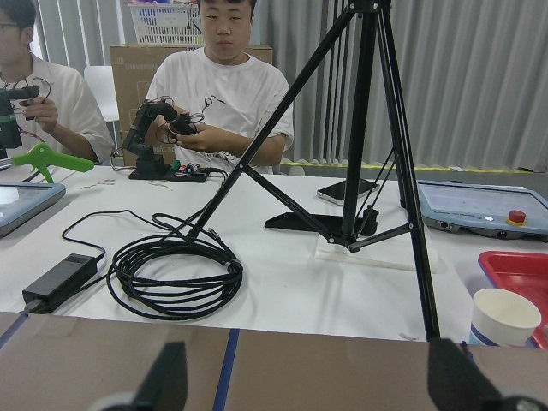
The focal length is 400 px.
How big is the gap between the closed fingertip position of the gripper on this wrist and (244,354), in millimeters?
261

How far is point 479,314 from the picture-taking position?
46.7cm

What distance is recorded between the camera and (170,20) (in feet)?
7.620

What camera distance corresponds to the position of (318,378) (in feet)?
1.238

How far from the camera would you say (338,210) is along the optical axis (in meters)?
0.891

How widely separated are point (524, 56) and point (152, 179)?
10.200 feet

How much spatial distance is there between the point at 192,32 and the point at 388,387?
2369mm

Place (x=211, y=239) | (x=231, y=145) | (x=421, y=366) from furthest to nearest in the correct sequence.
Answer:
(x=231, y=145) → (x=211, y=239) → (x=421, y=366)

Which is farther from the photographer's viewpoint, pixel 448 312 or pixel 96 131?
pixel 96 131

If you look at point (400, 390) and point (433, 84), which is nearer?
point (400, 390)

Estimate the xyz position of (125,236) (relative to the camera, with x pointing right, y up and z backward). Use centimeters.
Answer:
(-28.8, -6.0, -76.4)

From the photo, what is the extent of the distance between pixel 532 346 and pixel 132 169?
97.2 cm

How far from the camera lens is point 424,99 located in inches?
124.10

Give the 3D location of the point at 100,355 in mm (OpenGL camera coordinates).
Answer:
(-175, -150, -396)

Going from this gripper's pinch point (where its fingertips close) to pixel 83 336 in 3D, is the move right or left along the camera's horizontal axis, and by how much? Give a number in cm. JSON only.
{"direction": "left", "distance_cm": 21.4}

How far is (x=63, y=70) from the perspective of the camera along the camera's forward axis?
140.3 centimetres

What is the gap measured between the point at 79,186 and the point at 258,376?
2.598ft

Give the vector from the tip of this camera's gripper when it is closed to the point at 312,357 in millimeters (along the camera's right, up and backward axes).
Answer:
(25, -95, -240)

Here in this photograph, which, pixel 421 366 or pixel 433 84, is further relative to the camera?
pixel 433 84

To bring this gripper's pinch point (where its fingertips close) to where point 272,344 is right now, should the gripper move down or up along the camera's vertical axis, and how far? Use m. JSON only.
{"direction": "down", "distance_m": 0.087}

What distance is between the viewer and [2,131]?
1054mm

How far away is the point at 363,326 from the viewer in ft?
1.820

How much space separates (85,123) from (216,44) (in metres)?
0.542

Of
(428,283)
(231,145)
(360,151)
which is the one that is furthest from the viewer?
(231,145)

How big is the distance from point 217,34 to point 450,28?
7.715 ft

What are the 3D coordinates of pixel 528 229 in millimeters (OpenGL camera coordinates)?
(482, -45, -756)

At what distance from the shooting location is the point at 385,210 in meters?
0.897
